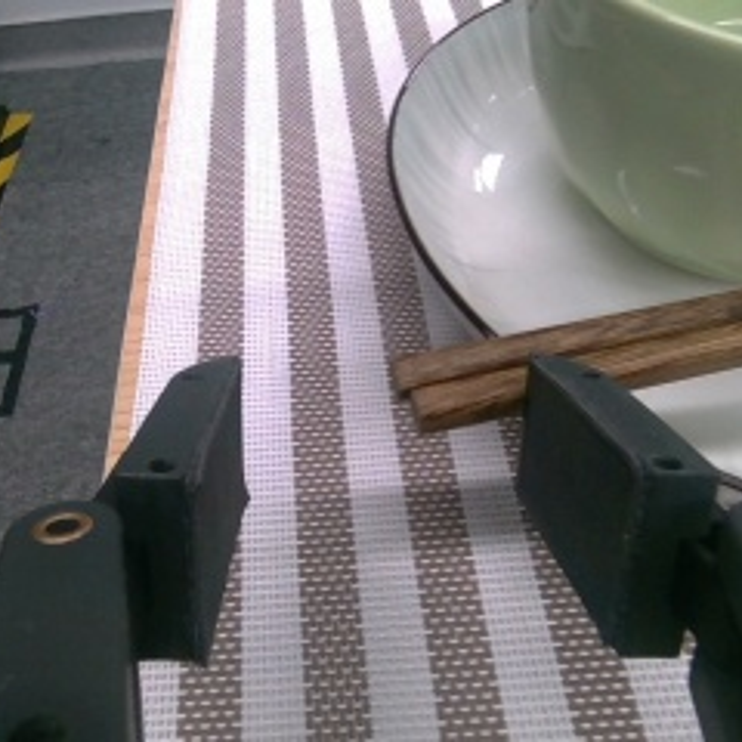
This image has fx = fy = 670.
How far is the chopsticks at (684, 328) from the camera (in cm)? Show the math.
Real size ≈ 1.2 cm
Endpoints: (679, 301), (694, 376)
Size in pixels = √((694 − 679)² + (376 − 301)²) = 76 px
Distance = focal length × real size / size in pixels = 670 × 1.2 / 76 = 10.6 cm
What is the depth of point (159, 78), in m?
1.38
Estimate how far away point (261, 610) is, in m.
0.13
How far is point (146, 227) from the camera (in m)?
0.19
